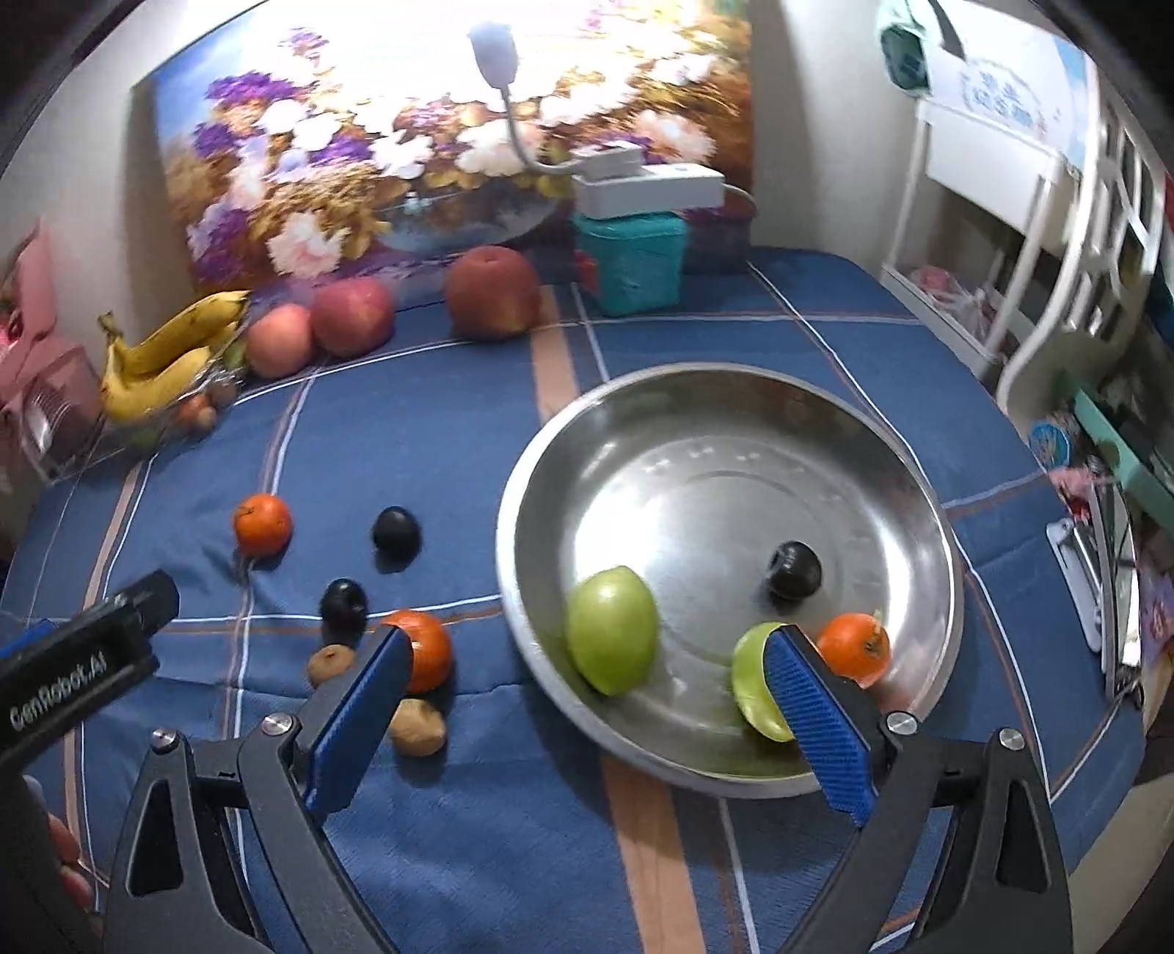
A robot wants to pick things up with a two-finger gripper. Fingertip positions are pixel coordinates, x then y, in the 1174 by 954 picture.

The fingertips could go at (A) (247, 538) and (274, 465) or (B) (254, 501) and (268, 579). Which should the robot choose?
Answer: B

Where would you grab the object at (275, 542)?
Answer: [[237, 569], [299, 496]]

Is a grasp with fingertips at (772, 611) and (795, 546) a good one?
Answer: Yes

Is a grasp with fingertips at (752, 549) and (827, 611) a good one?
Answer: Yes

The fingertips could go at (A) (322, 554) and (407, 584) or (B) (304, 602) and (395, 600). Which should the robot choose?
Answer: B

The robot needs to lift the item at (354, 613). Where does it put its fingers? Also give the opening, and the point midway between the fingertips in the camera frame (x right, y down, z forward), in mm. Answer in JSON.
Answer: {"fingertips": [[321, 644], [375, 573]], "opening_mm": 48, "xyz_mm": [-123, 54, 205]}

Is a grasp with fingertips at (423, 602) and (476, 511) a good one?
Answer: No

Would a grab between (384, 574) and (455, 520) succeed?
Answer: No

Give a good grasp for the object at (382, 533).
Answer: [[362, 562], [434, 512]]

